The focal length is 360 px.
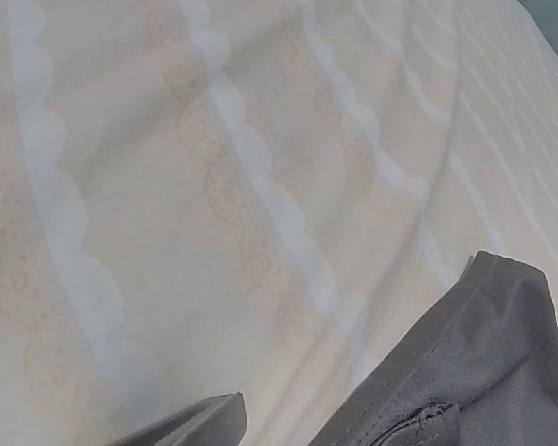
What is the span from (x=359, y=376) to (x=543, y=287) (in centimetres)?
11.8

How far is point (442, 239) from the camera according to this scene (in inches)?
7.44

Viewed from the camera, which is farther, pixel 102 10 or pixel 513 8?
pixel 513 8

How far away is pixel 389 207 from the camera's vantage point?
6.98 inches

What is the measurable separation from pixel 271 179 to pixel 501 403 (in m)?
0.16

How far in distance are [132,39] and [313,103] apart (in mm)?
91

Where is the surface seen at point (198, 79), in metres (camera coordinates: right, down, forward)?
(-0.037, -0.061, 0.157)

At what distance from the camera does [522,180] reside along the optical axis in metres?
0.27

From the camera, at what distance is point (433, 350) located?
14.0cm

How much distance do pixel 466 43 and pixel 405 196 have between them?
0.981ft

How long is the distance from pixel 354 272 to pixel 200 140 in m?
0.08

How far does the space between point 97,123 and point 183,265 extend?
0.06m

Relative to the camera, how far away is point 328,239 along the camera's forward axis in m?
0.15

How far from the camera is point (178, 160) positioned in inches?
5.53

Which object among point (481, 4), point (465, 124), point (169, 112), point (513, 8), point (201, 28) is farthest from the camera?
point (513, 8)

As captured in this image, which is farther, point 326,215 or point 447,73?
point 447,73

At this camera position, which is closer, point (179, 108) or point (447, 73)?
point (179, 108)

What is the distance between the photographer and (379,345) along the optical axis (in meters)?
0.14

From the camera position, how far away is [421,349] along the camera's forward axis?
14.3 cm

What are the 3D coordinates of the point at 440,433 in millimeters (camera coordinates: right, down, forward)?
(57, 83, 118)

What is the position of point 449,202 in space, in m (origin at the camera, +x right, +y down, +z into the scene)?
(0.104, -0.013, 0.206)

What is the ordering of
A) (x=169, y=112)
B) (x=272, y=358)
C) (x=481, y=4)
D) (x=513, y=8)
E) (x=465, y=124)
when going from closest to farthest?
(x=272, y=358), (x=169, y=112), (x=465, y=124), (x=481, y=4), (x=513, y=8)

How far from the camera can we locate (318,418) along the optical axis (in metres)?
0.12
